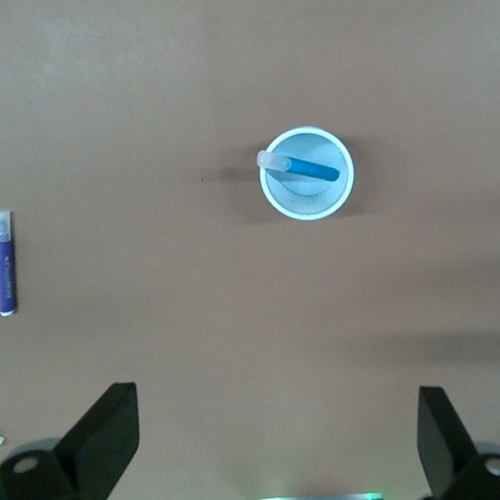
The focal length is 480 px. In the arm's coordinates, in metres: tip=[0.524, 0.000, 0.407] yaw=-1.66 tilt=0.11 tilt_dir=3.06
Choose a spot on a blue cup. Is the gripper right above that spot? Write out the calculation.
Blue cup: at (306, 200)
Where the gripper would land: (299, 212)
Error right in the image ≈ 0.007 m
Error up in the image ≈ 0.003 m
Image right, in the arm's axes = (cos(yaw), sin(yaw)) = (cos(-1.66), sin(-1.66)) = (-0.089, -0.996)
Image up, in the arm's axes = (-sin(yaw), cos(yaw)) = (0.996, -0.089)
Move = error right × image right + error up × image up = 0.007 × (-0.089, -0.996) + 0.003 × (0.996, -0.089) = (0.002, -0.007) m
Goal = tip + move = (0.524, 0.000) + (0.002, -0.007) = (0.526, -0.007) m
Distance to move = √(0.002² + (-0.007)²) = 0.007 m
Lined up (within 0.02 m)? 0.007 < 0.02, so yes
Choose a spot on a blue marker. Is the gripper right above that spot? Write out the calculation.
Blue marker: at (312, 167)
Where the gripper would land: (299, 212)
Error right in the image ≈ 0.014 m
Error up in the image ≈ 0.041 m
Image right, in the arm's axes = (cos(yaw), sin(yaw)) = (cos(-1.66), sin(-1.66)) = (-0.089, -0.996)
Image up, in the arm's axes = (-sin(yaw), cos(yaw)) = (0.996, -0.089)
Move = error right × image right + error up × image up = 0.014 × (-0.089, -0.996) + 0.041 × (0.996, -0.089) = (0.040, -0.018) m
Goal = tip + move = (0.524, 0.000) + (0.040, -0.018) = (0.564, -0.018) m
Distance to move = √(0.040² + (-0.018)²) = 0.044 m
Lined up (within 0.02 m)? 0.044 ≥ 0.02, so no
